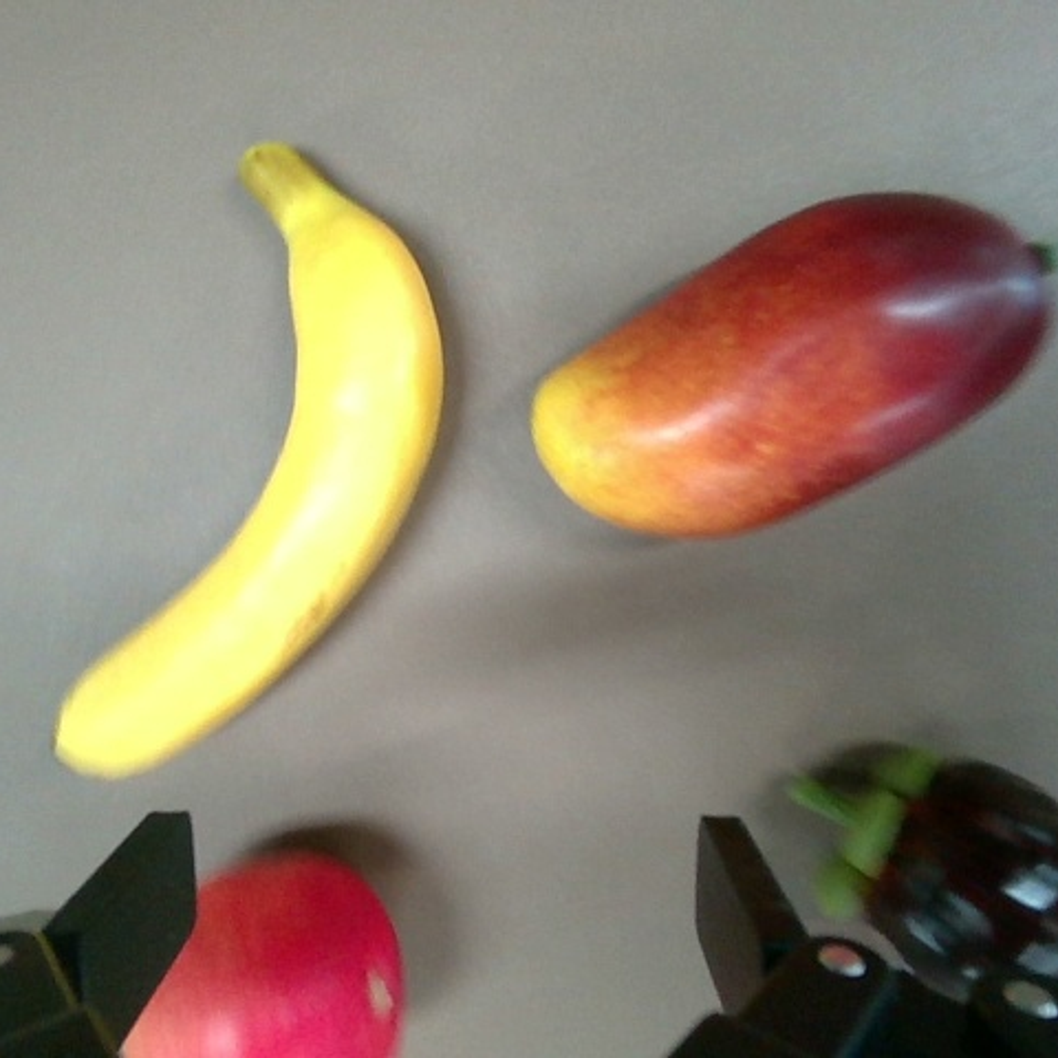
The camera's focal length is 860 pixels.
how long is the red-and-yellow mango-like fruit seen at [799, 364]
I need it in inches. 4.6
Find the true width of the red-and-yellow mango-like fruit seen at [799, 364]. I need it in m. 0.060
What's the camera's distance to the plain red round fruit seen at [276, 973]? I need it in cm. 22.2
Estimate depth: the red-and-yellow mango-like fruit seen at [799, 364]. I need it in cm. 18.1
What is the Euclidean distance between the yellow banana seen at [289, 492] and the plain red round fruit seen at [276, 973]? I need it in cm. 12.6
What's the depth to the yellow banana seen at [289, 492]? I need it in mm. 220
